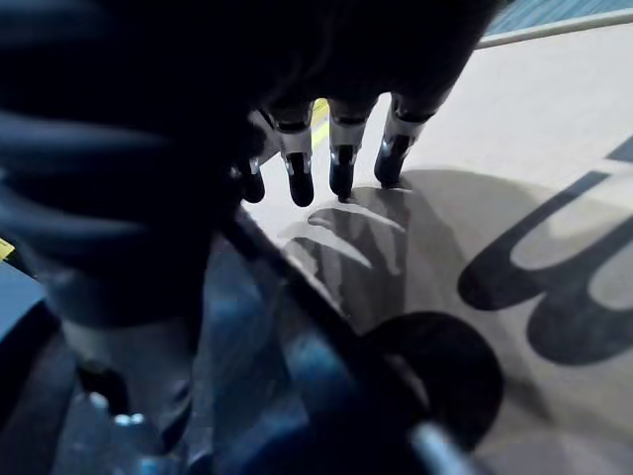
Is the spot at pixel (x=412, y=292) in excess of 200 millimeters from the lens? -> no
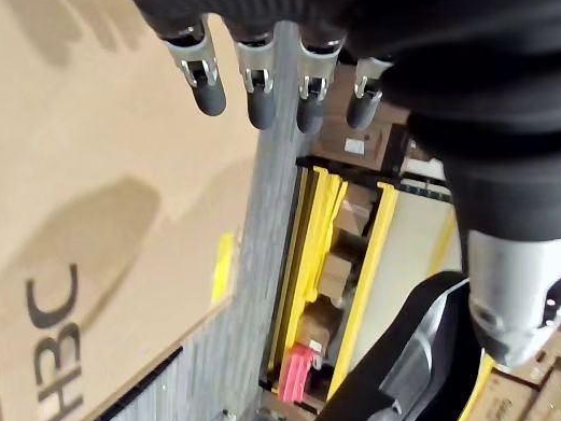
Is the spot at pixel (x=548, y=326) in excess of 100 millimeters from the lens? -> no
